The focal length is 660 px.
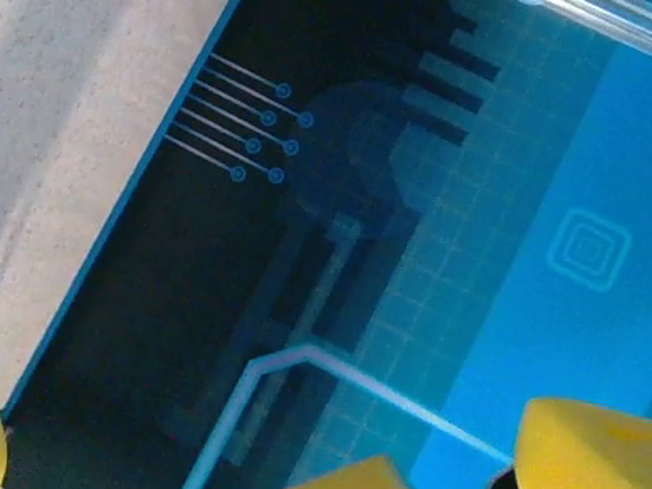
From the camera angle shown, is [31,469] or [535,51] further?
[535,51]

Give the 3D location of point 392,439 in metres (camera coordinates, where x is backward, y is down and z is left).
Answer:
(-0.745, 0.210, -0.070)

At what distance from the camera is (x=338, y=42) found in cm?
76.7

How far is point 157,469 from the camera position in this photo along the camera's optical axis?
2.366 feet

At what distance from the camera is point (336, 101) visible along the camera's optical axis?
76.3 cm

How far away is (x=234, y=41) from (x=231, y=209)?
0.664ft

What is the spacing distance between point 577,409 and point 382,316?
66.6 centimetres

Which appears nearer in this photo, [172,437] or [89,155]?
[89,155]

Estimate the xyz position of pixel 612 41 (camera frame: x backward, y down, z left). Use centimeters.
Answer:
(-78.9, -24.0, -33.4)

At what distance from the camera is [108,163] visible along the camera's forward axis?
0.573m

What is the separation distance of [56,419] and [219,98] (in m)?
0.408

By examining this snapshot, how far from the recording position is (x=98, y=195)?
594 mm

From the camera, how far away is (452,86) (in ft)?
2.537

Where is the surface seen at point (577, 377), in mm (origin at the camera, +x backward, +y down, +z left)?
(-764, 143, -272)

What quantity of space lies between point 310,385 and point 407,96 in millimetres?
348

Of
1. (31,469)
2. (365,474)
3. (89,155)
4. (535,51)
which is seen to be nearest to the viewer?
(365,474)

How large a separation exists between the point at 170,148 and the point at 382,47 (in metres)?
0.277

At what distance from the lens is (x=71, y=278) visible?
0.640m

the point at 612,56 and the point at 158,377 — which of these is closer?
the point at 158,377

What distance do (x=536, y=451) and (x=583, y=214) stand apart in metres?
0.733

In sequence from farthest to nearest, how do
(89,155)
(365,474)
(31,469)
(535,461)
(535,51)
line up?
(535,51)
(31,469)
(89,155)
(365,474)
(535,461)

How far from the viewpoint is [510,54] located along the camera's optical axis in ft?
2.560

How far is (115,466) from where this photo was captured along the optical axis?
717mm
